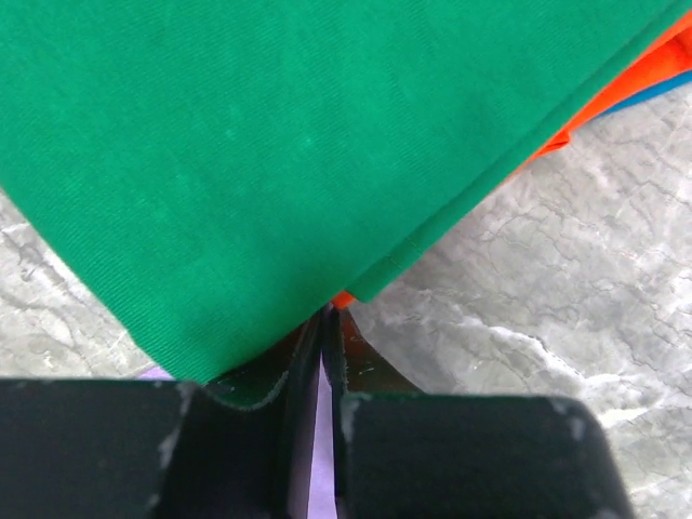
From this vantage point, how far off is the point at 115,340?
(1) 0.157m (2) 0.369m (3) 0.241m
(1) 0.157m
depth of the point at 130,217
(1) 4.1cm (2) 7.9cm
(2) 7.9cm
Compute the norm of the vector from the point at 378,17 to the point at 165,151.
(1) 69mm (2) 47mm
(2) 47mm
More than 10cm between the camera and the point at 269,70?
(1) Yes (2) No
(2) No
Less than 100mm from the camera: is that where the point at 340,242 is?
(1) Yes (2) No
(1) Yes
